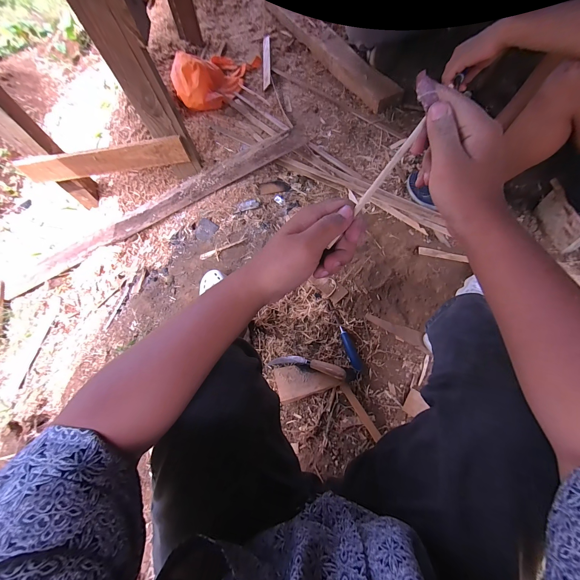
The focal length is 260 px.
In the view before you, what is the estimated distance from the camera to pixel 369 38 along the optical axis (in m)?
1.200

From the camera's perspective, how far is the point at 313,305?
0.765 meters

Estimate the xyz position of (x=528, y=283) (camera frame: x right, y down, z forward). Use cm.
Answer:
(20.9, -0.6, 22.8)

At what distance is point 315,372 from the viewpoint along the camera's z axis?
676 millimetres

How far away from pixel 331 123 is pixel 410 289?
834mm

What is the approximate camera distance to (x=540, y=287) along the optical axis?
0.728ft

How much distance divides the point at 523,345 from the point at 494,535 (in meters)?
0.194

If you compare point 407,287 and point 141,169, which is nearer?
point 407,287

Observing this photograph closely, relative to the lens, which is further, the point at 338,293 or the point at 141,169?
the point at 141,169

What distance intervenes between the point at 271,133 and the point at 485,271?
3.856 ft

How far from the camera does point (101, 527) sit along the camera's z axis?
18.9 centimetres

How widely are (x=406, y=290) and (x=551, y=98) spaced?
48.8 cm

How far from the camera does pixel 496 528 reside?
0.257 meters

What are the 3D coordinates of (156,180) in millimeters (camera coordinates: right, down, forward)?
(-587, -480, 1143)

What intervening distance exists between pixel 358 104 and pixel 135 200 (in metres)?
1.107

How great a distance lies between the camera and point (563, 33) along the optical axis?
42.4cm

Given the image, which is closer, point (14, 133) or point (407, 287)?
point (407, 287)

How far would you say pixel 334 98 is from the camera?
3.989 feet

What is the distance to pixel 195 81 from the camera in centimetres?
114.2

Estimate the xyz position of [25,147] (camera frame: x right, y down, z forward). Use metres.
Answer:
(-1.032, -0.556, 1.015)

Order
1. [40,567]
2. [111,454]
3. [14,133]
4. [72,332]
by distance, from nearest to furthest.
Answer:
[40,567], [111,454], [14,133], [72,332]

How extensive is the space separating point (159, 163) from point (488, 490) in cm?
131.3

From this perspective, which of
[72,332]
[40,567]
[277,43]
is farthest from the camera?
[277,43]
